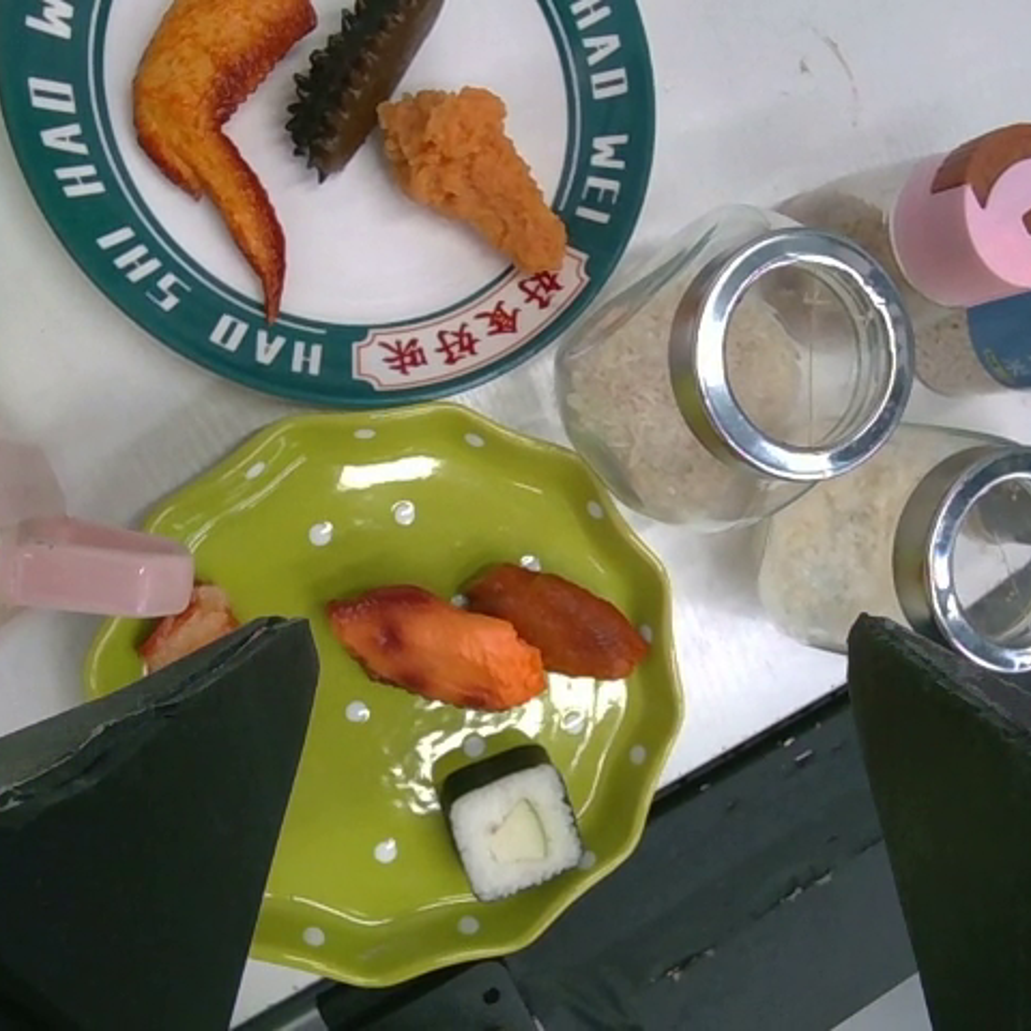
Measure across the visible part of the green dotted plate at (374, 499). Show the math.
True size ~ 19.1 cm
Edges: (370, 414), (507, 950)
Size in the image = sqrt((507 - 370)**2 + (950 - 414)**2) = 553 px
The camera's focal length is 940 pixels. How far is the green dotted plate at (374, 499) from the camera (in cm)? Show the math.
Depth = focal length * true size / size in the image = 940 * 19.1 / 553 = 32.5 cm
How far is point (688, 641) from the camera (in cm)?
36.4
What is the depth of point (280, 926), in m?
0.308
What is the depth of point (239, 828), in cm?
11.9
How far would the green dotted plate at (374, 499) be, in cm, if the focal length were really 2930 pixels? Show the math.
Depth = focal length * true size / size in the image = 2930 * 19.1 / 553 = 101.2 cm
